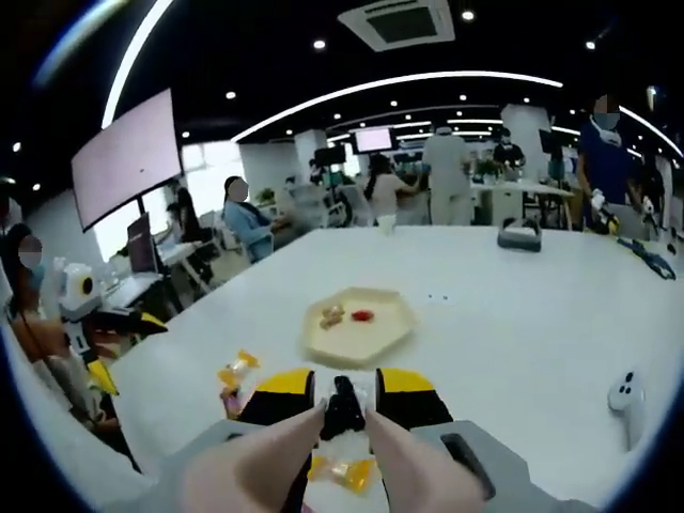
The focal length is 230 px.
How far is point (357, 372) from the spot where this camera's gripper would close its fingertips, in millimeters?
219

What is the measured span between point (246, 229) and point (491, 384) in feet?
6.457

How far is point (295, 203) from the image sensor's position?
272.0 cm

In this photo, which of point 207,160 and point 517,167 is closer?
point 517,167

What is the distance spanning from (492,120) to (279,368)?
22.871ft

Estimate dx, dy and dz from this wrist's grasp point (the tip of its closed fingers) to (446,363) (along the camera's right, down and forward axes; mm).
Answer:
(140, 94, 167)

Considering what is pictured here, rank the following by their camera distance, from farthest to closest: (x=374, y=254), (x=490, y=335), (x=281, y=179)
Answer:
(x=281, y=179) > (x=374, y=254) > (x=490, y=335)

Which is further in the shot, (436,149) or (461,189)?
(461,189)

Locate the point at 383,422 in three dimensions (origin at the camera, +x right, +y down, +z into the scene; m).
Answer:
(0.013, 0.053, 0.062)

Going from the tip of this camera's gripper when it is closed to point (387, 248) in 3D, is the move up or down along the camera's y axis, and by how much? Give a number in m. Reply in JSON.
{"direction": "up", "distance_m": 0.113}

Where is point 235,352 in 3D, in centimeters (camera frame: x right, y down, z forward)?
(-22.1, 17.5, 39.2)

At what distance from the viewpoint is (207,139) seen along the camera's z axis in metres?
3.942

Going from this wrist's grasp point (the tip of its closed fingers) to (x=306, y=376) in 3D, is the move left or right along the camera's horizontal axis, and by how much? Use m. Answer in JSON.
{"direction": "left", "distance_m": 0.029}

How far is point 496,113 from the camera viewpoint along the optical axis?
4.029 m

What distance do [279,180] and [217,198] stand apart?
187.9cm

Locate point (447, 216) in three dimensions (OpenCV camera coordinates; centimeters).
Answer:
(107.2, -51.3, 219.4)

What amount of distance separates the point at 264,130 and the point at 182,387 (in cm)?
616.1

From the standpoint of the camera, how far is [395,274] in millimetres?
599

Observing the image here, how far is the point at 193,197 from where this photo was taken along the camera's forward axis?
152.91 inches

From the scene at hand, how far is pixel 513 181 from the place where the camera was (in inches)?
98.38

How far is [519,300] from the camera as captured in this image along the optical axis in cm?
37.3

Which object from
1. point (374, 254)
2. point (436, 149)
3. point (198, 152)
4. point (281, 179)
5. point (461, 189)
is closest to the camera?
point (374, 254)

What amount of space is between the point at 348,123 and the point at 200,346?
6.305 meters

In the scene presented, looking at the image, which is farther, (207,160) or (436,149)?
(207,160)

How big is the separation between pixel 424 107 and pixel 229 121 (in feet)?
14.734

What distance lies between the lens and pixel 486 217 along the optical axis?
238.7 centimetres

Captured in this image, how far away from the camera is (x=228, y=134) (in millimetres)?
4223
